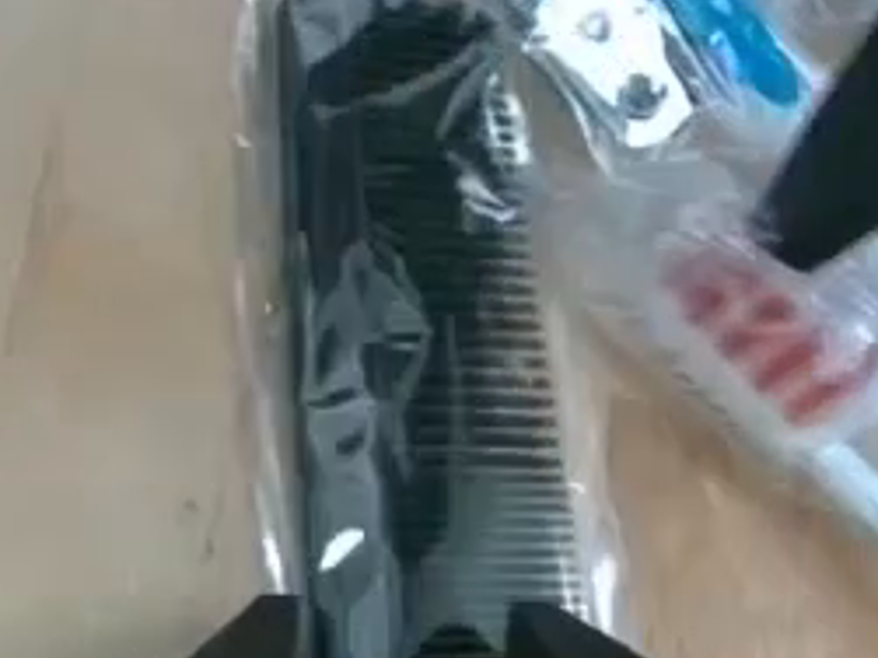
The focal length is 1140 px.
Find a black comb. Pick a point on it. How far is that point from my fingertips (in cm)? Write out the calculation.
Where the fingertips would meet: at (420, 650), depth ≈ 11.0 cm
Black comb: at (435, 491), depth ≈ 9.2 cm
Ahead = object depth − fingertip depth = 9.2 − 11.0 = -1.8 cm
Right of the fingertips ≈ 0.0 cm
Down from the fingertips ≈ -1.6 cm
Straight-line distance = √(ahead² + right² + down²) = √((-1.8)² + 0.0² + (-1.6)²) = 2.4 cm
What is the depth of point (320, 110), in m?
0.099
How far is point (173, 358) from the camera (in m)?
0.090
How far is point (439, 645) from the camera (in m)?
0.090
